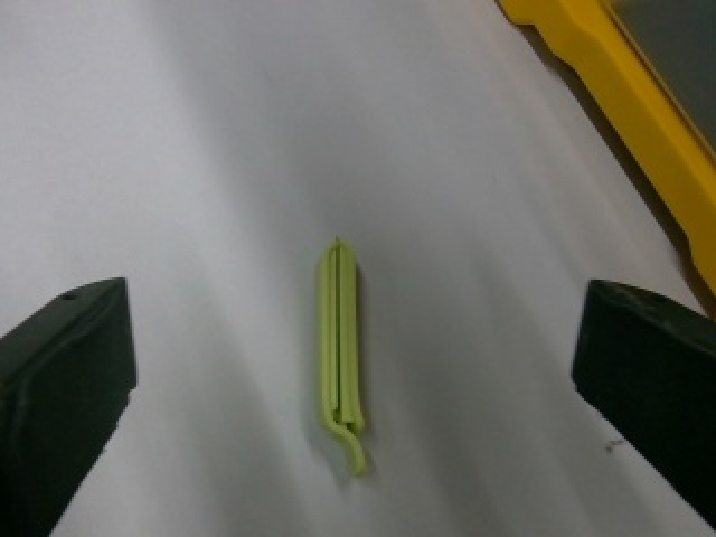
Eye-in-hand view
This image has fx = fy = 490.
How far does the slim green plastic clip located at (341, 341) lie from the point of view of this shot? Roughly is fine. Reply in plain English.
138mm from the camera.
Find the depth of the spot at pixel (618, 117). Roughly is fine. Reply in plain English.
It's 189mm away.
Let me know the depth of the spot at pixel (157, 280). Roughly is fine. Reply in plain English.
The spot at pixel (157, 280) sits about 142mm away.
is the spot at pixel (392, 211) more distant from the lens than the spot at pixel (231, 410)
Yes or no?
Yes
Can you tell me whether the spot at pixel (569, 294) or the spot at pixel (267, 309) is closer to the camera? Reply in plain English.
Going with the spot at pixel (267, 309).
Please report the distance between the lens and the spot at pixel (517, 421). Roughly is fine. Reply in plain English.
Looks like 155mm.
